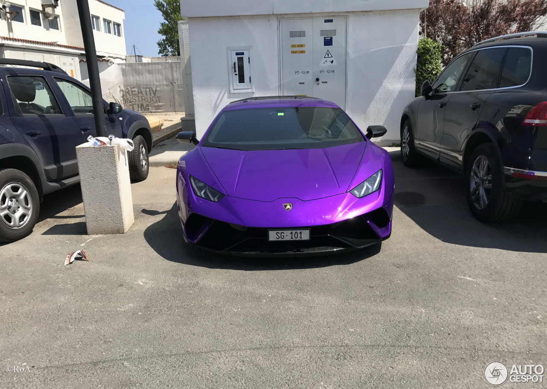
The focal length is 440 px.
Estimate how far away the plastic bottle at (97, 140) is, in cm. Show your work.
Opposite edges: (87, 139), (106, 144)
Actual span ≈ 21.7 cm
Apparent span = sqrt((106 - 87)^2 + (144 - 139)^2) = 20 px
Distance = focal length * actual span / apparent span = 440 * 21.7 / 20 = 477.4 cm
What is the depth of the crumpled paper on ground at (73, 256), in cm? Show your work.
Opposite edges: (64, 263), (88, 259)
Actual span ≈ 23.7 cm
Apparent span = sqrt((88 - 64)^2 + (263 - 259)^2) = 24 px
Distance = focal length * actual span / apparent span = 440 * 23.7 / 24 = 434.5 cm
